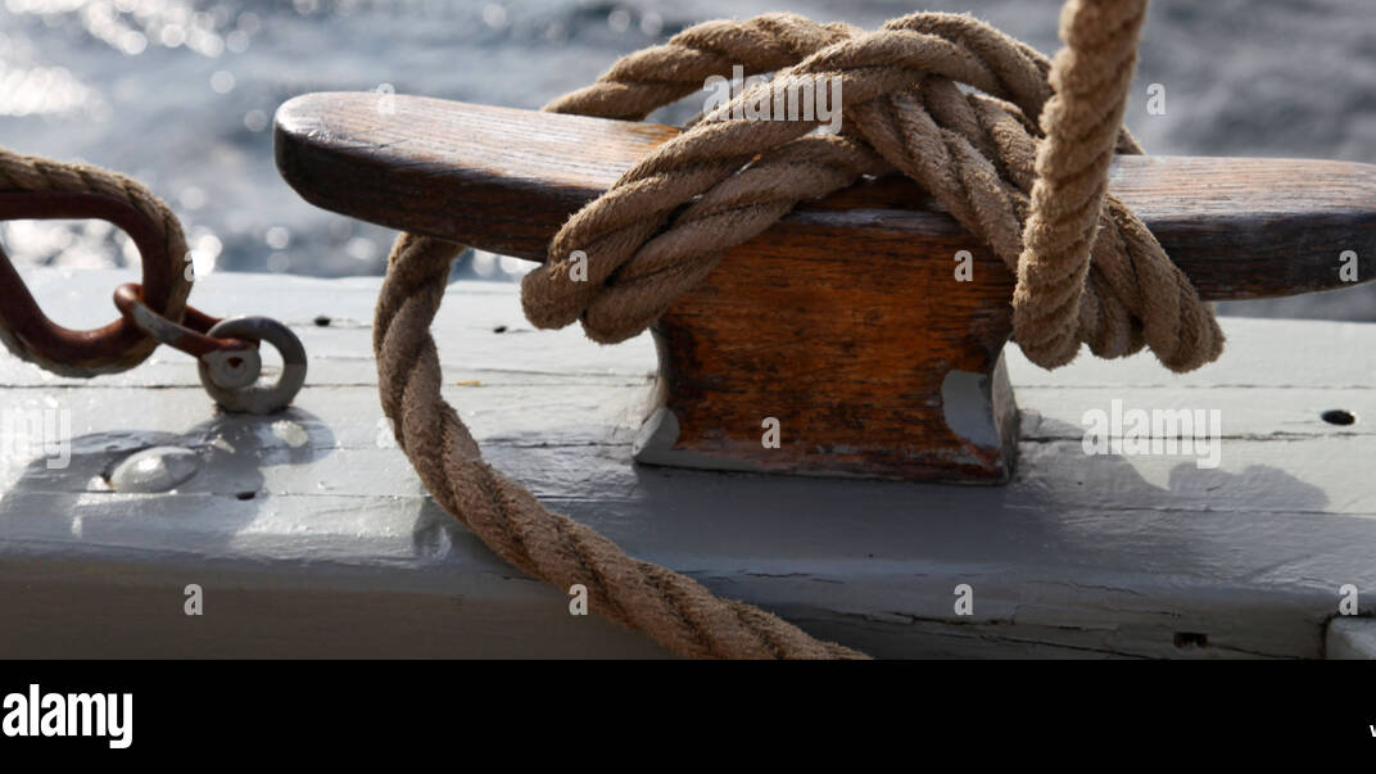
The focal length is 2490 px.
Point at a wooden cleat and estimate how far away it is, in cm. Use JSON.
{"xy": [833, 277], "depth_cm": 75.4}
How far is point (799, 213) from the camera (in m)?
0.743
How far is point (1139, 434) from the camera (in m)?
0.814
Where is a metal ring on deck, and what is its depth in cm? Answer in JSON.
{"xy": [236, 370], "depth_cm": 81.6}
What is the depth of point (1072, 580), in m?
0.734
